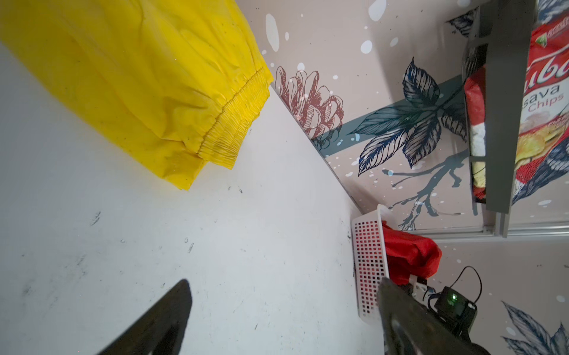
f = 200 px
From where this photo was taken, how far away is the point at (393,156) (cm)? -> 62.0cm
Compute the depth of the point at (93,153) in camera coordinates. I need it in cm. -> 19.3cm
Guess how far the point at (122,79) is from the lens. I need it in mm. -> 198mm
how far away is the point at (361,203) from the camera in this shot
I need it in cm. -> 83.4cm
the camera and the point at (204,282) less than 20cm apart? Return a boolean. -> false
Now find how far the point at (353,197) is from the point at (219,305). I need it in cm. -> 66.3cm
